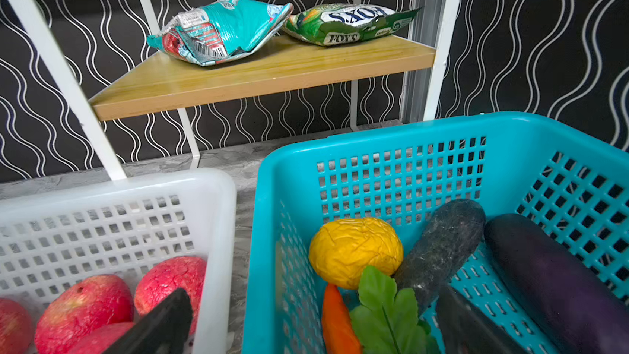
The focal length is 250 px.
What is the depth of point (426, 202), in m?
0.246
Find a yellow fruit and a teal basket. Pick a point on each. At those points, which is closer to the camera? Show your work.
Yellow fruit: at (356, 252), depth ~ 19.2 cm
Teal basket: at (394, 138), depth ~ 21.8 cm
Comparison: 19.2 < 21.8
Answer: yellow fruit
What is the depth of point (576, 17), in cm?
22.6
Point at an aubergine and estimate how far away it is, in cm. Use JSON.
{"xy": [572, 289], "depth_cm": 16.5}
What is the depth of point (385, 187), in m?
0.231
